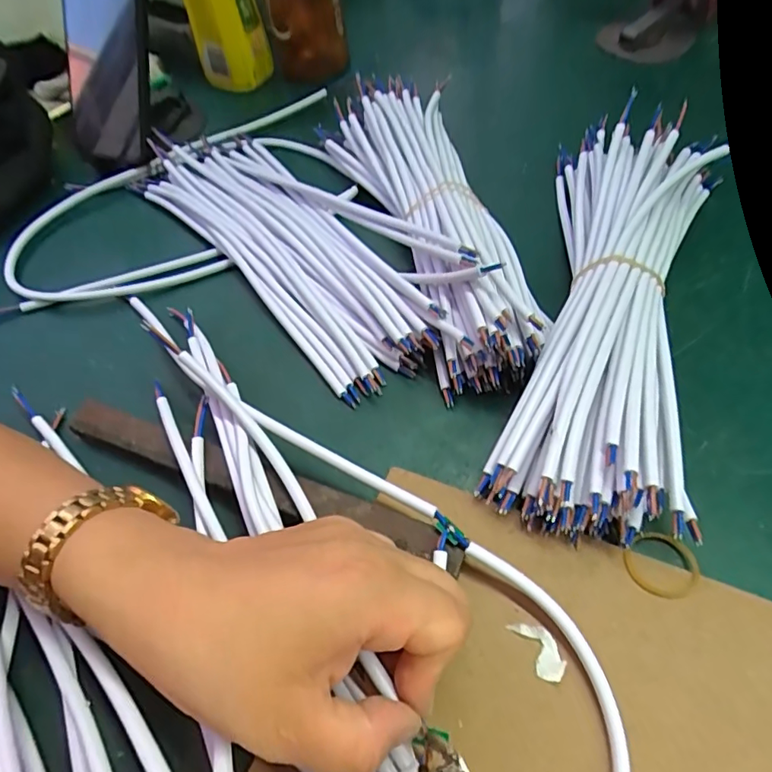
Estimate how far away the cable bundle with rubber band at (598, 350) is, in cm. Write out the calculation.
Endpoints: (632, 91), (603, 536)
True size ≈ 26.7 cm
Apparent size = sqrt((632 - 603)^2 + (536 - 91)^2) = 446 px
Focal length ≈ 530 px
Depth = focal length * true size / apparent size = 530 * 26.7 / 446 = 31.7 cm
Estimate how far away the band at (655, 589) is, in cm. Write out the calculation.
Endpoints: (624, 565), (698, 565)
True size ≈ 3.4 cm
Apparent size = 698 - 624 = 74 px
Depth = focal length * true size / apparent size = 530 * 3.4 / 74 = 24.4 cm
